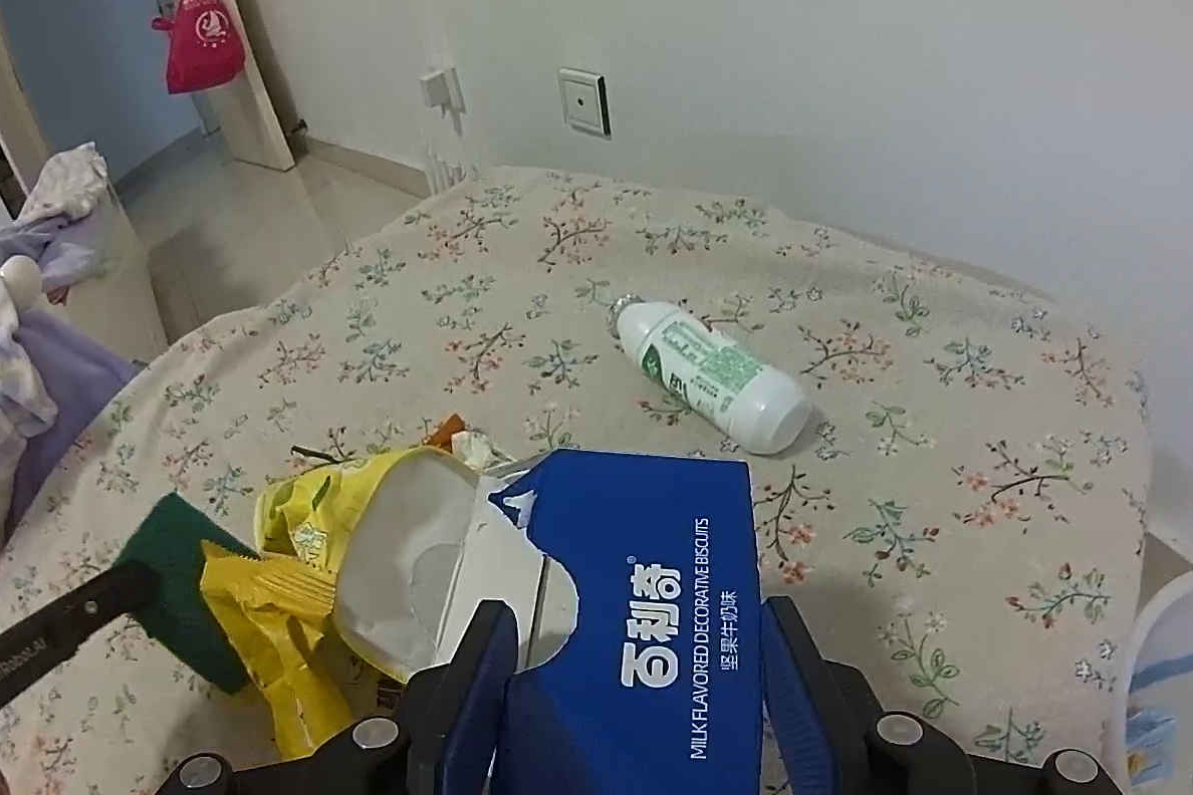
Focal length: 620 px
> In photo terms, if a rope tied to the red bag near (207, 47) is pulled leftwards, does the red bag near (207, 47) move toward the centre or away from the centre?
away from the centre
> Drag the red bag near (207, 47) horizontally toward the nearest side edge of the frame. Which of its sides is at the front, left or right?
left
